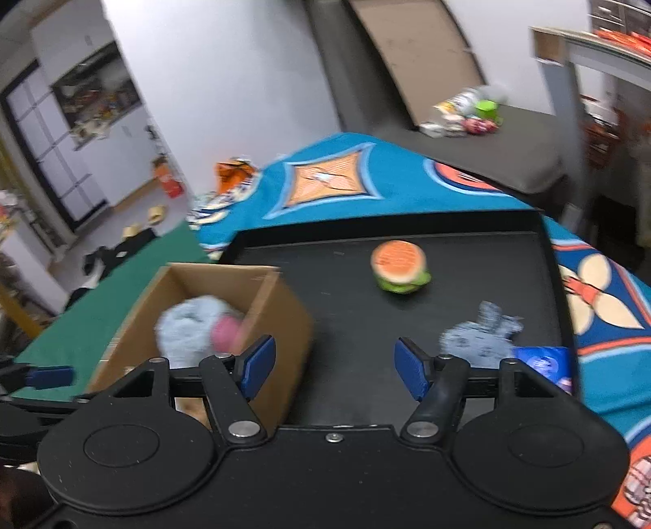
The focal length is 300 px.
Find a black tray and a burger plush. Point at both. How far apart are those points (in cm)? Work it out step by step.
Black tray: at (498, 258), depth ≈ 29.5 cm
Burger plush: at (398, 263), depth ≈ 29.5 cm
Gap across the image ≈ 11.4 cm
Depth gap = 29.5 - 29.5 = 0.0 cm
Straight-line distance = sqrt(gap across the image^2 + depth gap^2) = sqrt(11.4^2 + 0.0^2) = 11.4 cm
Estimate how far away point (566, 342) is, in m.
0.197
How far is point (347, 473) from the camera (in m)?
0.045
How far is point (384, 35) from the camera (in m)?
0.589
